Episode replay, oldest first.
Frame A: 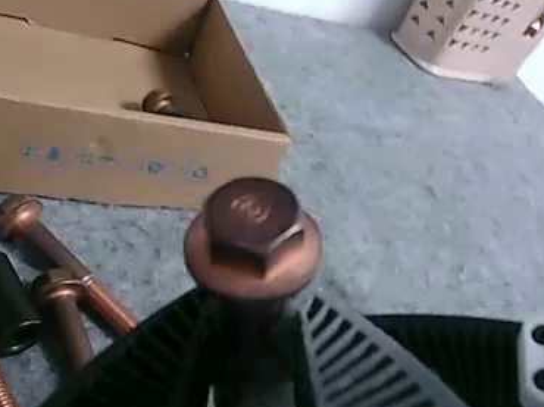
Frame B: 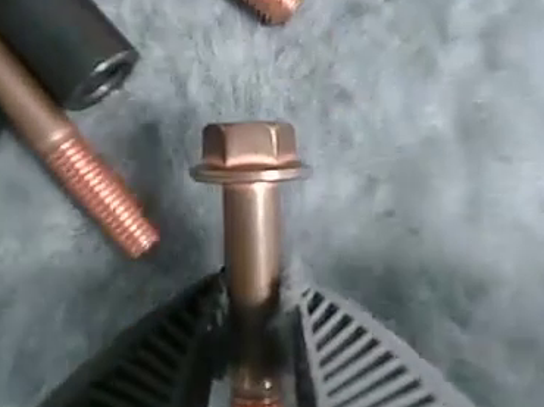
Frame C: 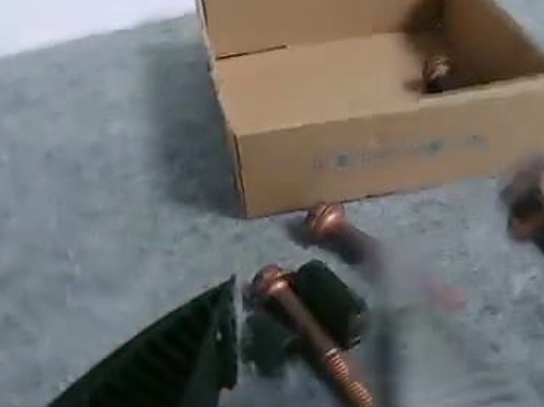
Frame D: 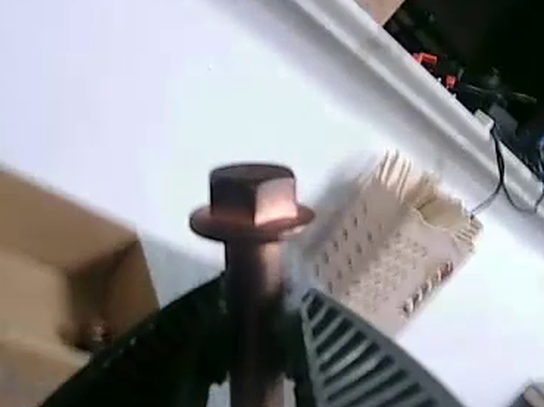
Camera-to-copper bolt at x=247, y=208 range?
Looking through the camera, the copper bolt at x=247, y=208 is about 111 millimeters away.
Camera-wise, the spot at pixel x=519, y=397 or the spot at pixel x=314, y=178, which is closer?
From the camera's viewpoint, the closer of the spot at pixel x=519, y=397 and the spot at pixel x=314, y=178 is the spot at pixel x=314, y=178.
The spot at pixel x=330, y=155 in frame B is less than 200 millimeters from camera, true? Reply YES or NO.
YES
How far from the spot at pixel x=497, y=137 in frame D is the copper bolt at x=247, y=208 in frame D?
The Euclidean distance from the copper bolt at x=247, y=208 in frame D to the spot at pixel x=497, y=137 in frame D measures 701 millimeters.
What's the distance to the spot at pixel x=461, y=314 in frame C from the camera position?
The distance between the camera and the spot at pixel x=461, y=314 in frame C comes out to 252 millimeters.
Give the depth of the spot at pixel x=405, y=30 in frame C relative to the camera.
The z-distance from the camera to the spot at pixel x=405, y=30 in frame C is 418 millimeters.
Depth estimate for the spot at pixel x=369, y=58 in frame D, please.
The estimated depth of the spot at pixel x=369, y=58 in frame D from the camera is 603 millimeters.
